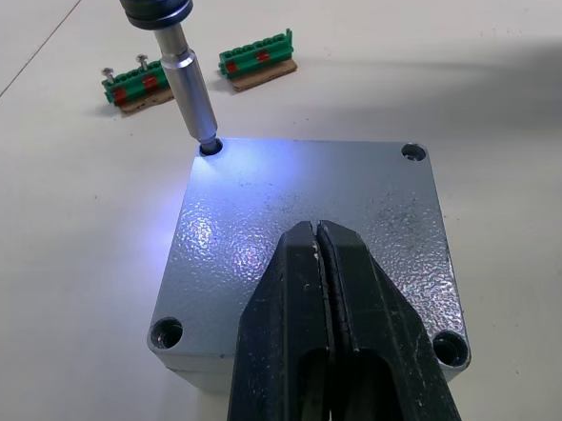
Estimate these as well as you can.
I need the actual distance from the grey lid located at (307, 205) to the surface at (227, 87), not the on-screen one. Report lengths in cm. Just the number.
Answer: 13.3
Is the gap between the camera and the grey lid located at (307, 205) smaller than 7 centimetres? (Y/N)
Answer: N
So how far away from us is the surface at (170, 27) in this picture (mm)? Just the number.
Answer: 85
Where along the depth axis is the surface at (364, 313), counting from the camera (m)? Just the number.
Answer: 0.062
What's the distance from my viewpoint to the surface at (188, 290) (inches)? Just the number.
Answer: 3.9
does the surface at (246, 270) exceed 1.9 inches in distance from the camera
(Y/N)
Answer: Y
